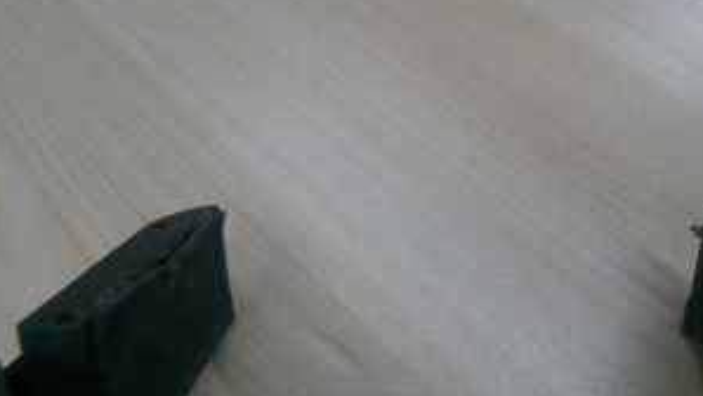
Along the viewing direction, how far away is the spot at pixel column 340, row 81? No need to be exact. The spot at pixel column 340, row 81 has a depth from the camera of 13 centimeters.
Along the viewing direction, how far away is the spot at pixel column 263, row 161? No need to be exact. The spot at pixel column 263, row 161 has a depth from the camera of 12 centimeters.
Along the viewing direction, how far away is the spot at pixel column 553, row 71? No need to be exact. The spot at pixel column 553, row 71 has a depth from the camera of 12 centimeters.
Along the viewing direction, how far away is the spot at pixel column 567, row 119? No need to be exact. The spot at pixel column 567, row 119 has a depth from the camera of 12 centimeters.
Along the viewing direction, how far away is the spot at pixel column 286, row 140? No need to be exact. The spot at pixel column 286, row 140 has a depth from the camera of 12 centimeters.
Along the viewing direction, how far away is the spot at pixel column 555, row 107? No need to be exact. The spot at pixel column 555, row 107 has a depth from the camera of 12 centimeters.
